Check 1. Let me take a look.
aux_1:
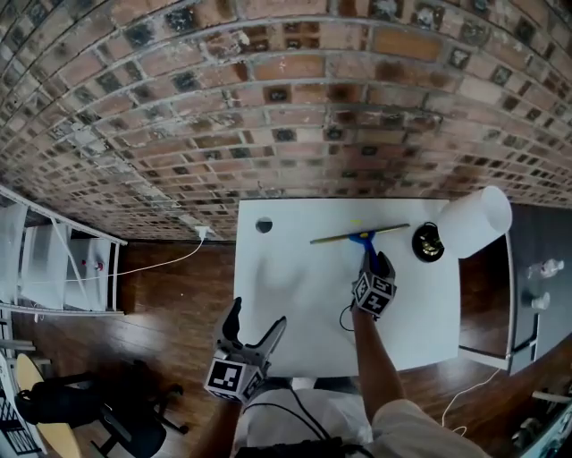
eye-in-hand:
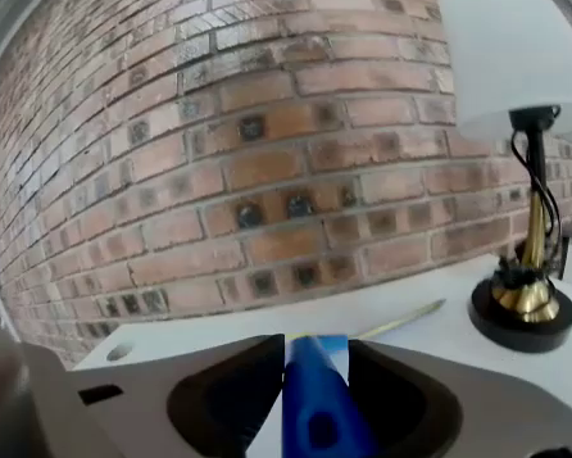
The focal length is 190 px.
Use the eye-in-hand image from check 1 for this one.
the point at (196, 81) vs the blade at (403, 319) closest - The blade at (403, 319).
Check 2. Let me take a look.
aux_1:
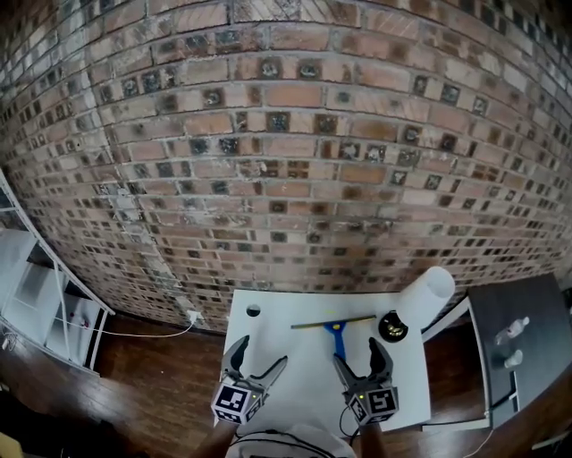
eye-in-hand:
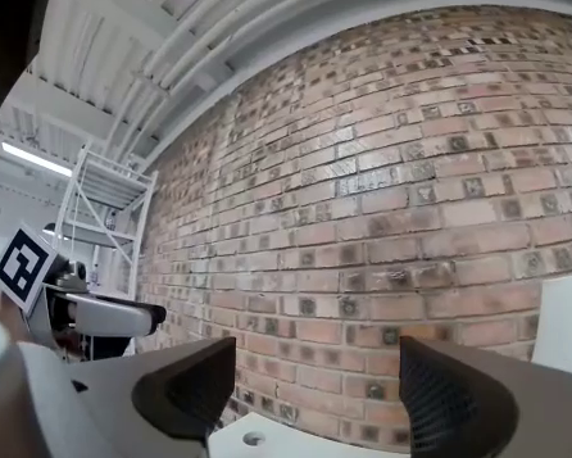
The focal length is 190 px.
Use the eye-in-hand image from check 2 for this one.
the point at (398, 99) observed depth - 45 cm.
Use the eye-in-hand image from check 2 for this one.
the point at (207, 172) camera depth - 96 cm.
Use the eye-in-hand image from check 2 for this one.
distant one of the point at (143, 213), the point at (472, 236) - The point at (143, 213).
